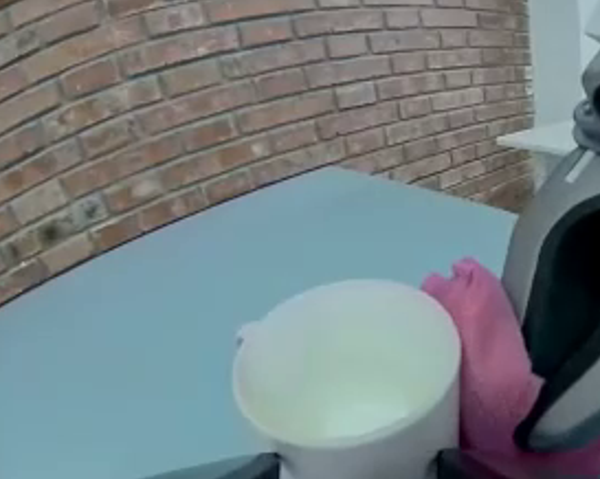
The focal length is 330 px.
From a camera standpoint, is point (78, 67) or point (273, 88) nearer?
point (78, 67)

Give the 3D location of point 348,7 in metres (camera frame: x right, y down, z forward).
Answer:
(0.096, -0.540, 0.701)

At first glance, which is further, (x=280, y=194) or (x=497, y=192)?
(x=497, y=192)

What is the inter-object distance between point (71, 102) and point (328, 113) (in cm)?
52.6

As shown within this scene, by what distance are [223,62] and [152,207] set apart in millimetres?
321

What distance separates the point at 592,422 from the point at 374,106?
0.834 metres

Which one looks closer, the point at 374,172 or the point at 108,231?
the point at 108,231

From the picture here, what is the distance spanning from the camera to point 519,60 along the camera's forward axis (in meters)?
0.933

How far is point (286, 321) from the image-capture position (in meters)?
0.113

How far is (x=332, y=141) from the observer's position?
0.784 metres

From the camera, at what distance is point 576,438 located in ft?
0.224

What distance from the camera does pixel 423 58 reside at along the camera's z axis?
2.654 feet

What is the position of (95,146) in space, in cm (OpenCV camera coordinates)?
(-38.8, -18.3, 59.7)

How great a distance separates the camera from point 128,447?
0.673ft

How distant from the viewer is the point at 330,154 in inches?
31.09

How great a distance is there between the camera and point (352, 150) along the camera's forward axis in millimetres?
810

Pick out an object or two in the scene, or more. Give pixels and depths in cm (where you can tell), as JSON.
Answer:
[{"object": "cloth", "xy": [484, 352], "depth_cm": 9.0}, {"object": "brick wall", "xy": [139, 86], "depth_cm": 59.9}, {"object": "mug", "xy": [352, 418]}]

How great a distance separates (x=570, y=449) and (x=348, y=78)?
2.669ft
